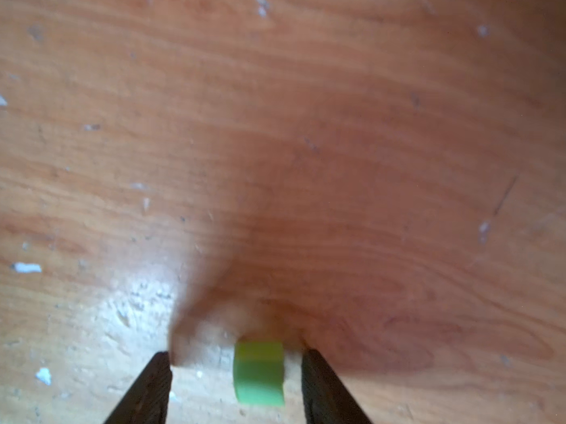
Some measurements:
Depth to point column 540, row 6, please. Roughly 81 mm
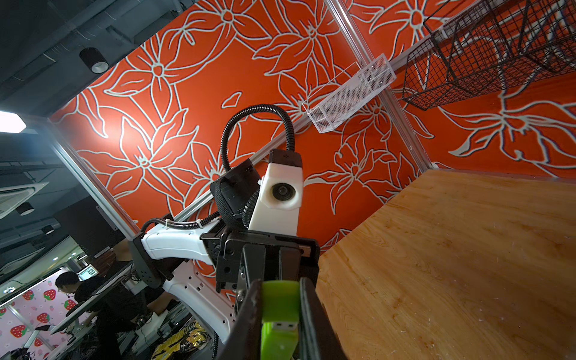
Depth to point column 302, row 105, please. Roughly 746 mm
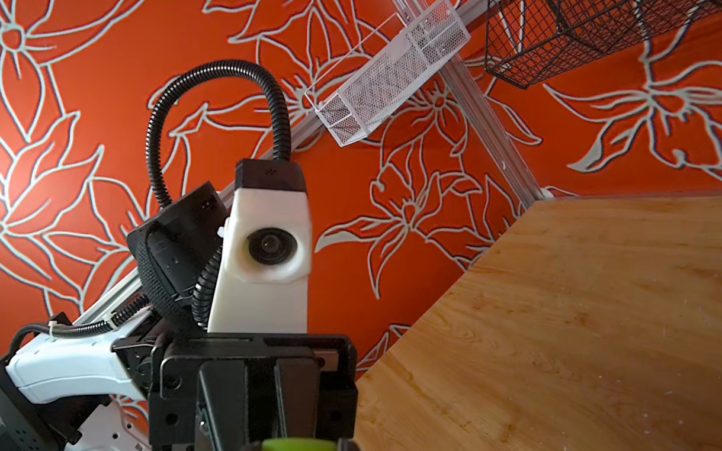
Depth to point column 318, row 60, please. Roughly 786 mm
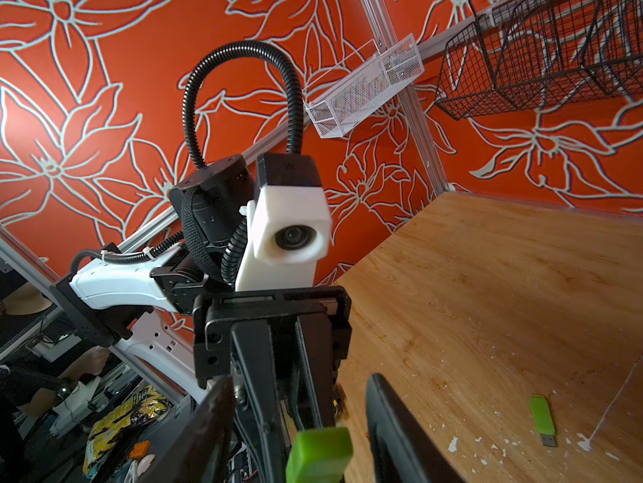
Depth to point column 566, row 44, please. Roughly 454 mm
